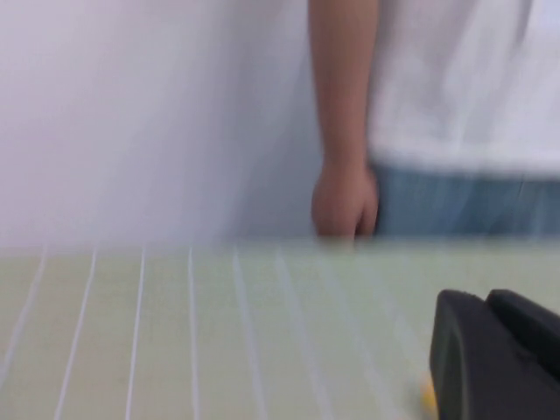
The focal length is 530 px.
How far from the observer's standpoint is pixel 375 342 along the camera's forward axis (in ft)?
1.42

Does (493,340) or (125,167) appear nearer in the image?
(493,340)

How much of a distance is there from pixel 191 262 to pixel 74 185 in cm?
20.5

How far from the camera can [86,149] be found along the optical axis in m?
0.64

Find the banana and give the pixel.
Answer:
[427, 395]

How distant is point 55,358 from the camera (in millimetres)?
443

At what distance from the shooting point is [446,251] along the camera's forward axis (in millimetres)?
550

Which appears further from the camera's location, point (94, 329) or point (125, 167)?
point (125, 167)

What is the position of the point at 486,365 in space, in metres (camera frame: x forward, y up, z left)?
(0.077, -0.021, -0.030)

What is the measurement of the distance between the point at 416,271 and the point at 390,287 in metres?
0.04

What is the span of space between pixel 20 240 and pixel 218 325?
35.0 centimetres

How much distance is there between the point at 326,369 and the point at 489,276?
0.668ft

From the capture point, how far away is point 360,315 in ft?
1.52

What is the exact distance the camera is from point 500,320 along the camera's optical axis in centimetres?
9.6

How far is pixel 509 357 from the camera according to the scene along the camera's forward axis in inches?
3.14

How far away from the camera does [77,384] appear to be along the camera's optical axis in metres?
0.41

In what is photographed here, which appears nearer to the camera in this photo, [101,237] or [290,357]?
[290,357]

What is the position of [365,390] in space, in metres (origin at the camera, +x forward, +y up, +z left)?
(0.387, -0.127, -0.065)
